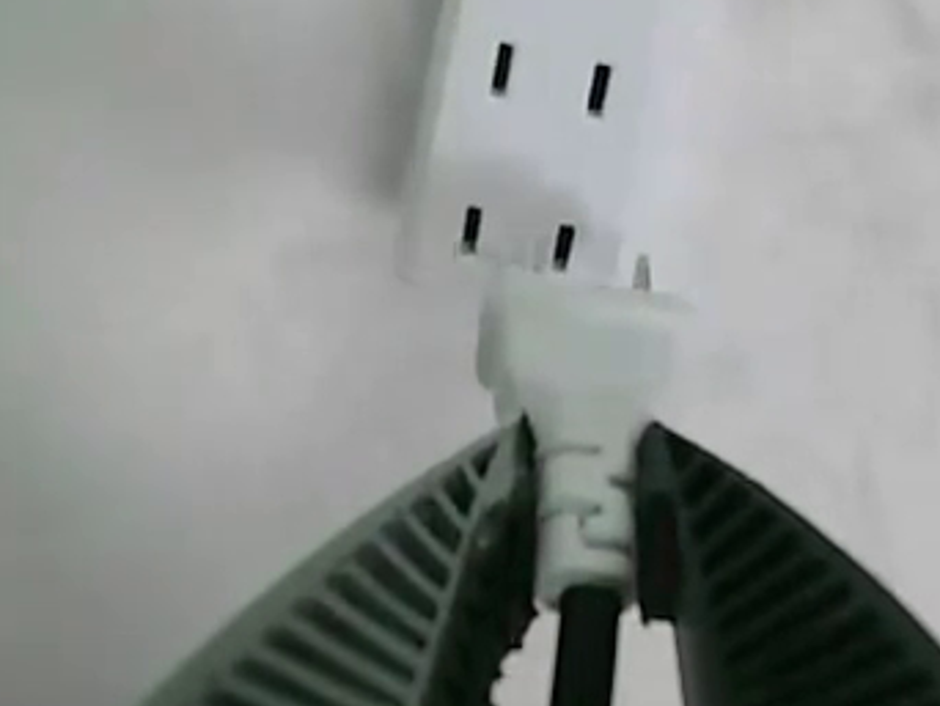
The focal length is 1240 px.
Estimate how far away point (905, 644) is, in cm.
9.5
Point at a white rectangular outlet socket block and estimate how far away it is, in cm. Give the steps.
Position in the image: (537, 97)
Opposite edges: (433, 60), (649, 83)
Span in pixels = sqrt((649 - 433)^2 + (83 - 60)^2) = 217 px
True span: about 2.9 cm
Distance = focal length * true span / span in pixels = 1240 * 2.9 / 217 = 16.6 cm
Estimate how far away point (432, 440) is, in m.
0.193
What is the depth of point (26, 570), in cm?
20.4
